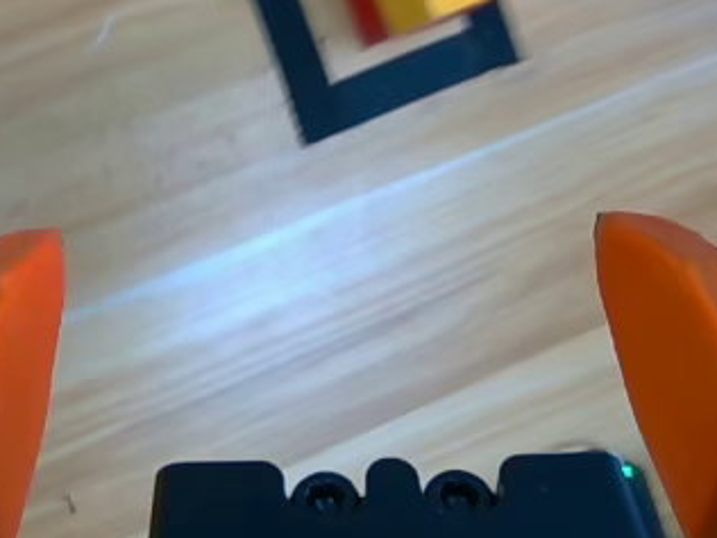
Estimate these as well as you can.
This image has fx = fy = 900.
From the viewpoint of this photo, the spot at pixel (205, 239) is 348 millimetres away.
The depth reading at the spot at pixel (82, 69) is 329 millimetres.
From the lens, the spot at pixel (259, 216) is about 353 millimetres away.
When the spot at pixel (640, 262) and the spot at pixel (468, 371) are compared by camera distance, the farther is the spot at pixel (468, 371).
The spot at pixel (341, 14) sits 355 millimetres from the camera.
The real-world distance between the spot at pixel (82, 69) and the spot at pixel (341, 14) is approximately 105 millimetres.
